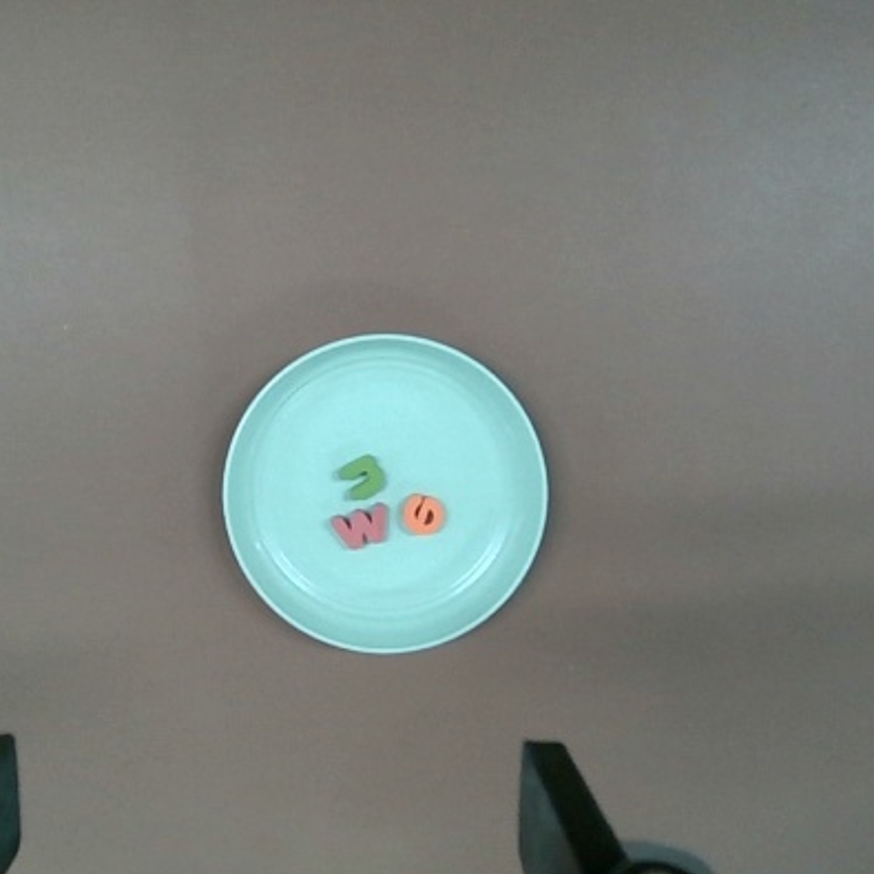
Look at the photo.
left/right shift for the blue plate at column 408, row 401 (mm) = 61 to the right
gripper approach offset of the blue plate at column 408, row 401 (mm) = 375
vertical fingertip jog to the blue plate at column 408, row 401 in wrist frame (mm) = 45 up
